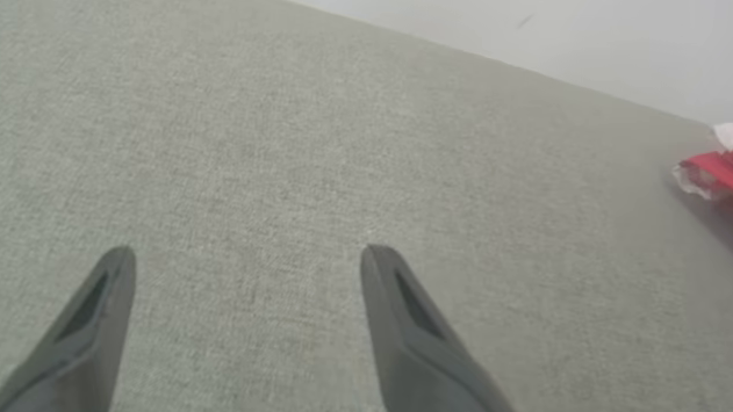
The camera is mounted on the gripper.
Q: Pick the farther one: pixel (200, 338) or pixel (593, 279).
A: pixel (593, 279)
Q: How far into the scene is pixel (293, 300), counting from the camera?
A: approx. 20.0 centimeters
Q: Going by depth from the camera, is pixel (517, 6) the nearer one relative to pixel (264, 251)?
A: no
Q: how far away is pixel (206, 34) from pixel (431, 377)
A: approx. 29.7 centimeters
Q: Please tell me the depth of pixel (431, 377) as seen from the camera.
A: approx. 8.0 centimeters
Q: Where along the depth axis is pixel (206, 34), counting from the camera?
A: approx. 32.8 centimeters
